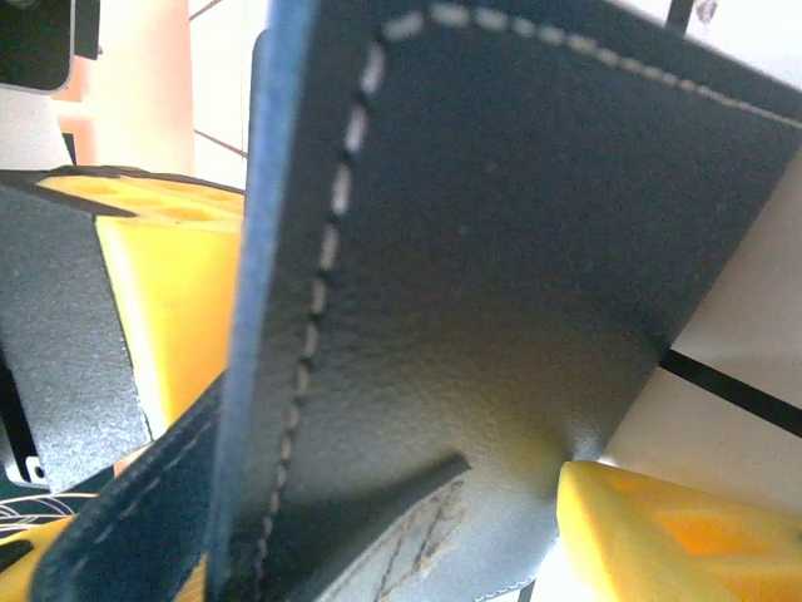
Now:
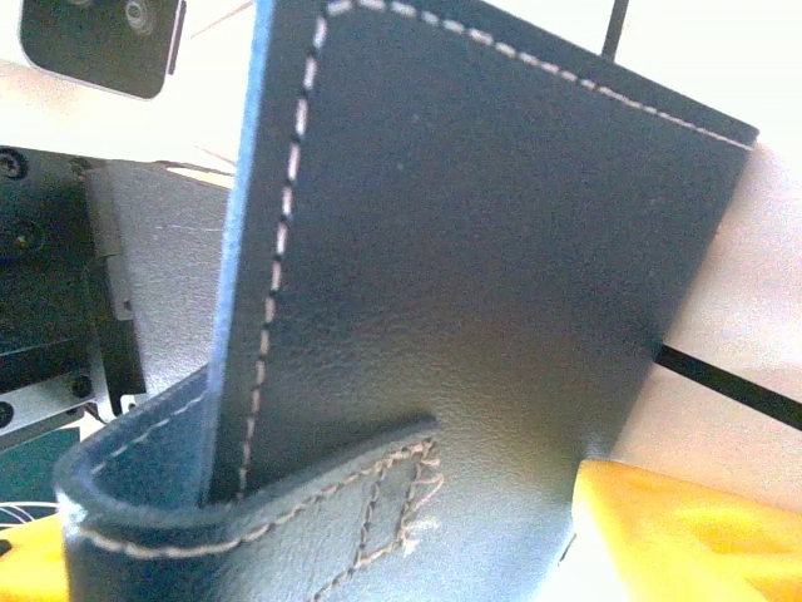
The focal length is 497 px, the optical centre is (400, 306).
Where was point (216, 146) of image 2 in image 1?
[221, 133]
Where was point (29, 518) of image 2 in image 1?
[68, 510]
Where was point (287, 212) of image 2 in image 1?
moved
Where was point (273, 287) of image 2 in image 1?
moved
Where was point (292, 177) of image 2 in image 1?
moved
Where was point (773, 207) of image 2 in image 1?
out of view
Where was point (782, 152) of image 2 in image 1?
out of view
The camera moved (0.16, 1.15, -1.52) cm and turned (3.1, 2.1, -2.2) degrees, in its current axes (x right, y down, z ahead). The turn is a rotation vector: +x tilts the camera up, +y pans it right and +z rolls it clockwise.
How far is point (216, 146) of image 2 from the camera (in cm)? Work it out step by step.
In image 1: (221, 133)
Lens distortion: small
Corrected for the turn = (221, 133) rotated by (-3.1, -2.1, 2.2) degrees = (210, 153)
Parallax in y = 153 - 146 = 7 px, too small to triangulate
Depth ≈ 40.6 cm
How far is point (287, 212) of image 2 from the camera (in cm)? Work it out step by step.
In image 1: it moved, so can't triangulate
Depth ≈ 4.4 cm
